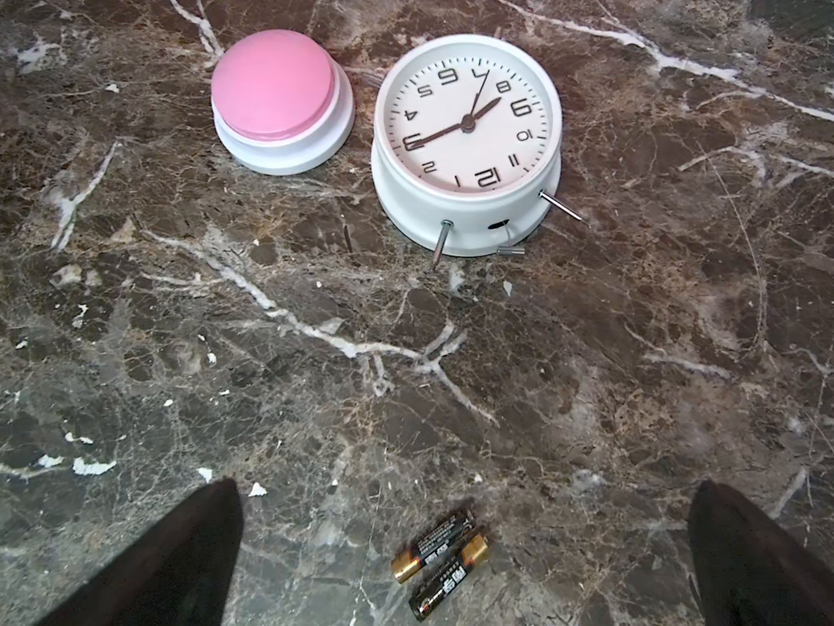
> Would moving the gripper 0.04 metres in its pointing direction leave it still before the batteries at 439,563? True or false?
True
> Lateral shift needed to align the end effector with the batteries at 439,563?
Left 0.009 metres
> My hand camera: how far up or down to the batteries at 439,563 from my aim?
Down 0.142 metres
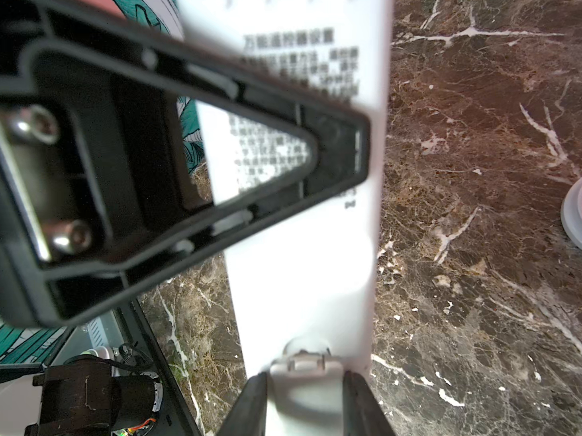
> My hand camera: how far up or down to the battery cover at 304,405 from my aim?
Down 0.005 metres
